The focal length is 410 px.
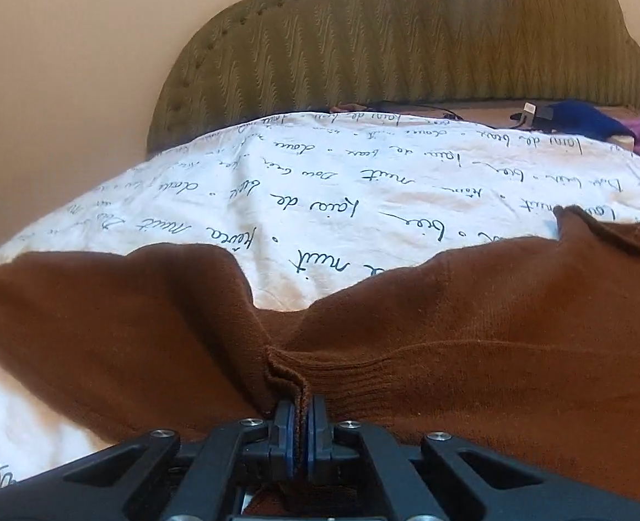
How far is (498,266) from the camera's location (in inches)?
8.02

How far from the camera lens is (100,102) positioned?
0.73 meters

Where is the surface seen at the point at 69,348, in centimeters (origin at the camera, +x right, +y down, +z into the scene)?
(-12.7, 4.1, 17.7)

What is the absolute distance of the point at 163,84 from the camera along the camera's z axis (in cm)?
77.7

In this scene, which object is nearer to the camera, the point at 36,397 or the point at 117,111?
the point at 36,397

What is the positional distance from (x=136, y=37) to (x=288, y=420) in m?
0.88

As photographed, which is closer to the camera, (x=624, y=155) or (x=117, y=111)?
(x=624, y=155)

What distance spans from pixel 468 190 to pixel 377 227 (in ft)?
0.33

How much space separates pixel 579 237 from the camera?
9.13 inches

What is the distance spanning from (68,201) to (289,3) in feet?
2.12

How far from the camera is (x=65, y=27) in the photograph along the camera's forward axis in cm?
63.6

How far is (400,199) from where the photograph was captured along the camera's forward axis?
30.0 centimetres

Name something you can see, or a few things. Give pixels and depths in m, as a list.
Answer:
- white script-printed cover [368, 182]: 0.327 m
- brown knit garment [505, 336]: 0.164 m
- olive padded headboard [412, 44]: 0.915 m

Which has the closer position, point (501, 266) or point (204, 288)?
point (204, 288)

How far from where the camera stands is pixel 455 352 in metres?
0.15

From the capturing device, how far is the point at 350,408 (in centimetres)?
14.1

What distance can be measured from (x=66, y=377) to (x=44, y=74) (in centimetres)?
80.8

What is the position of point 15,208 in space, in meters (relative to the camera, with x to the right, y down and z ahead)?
(-0.659, -0.136, 0.714)
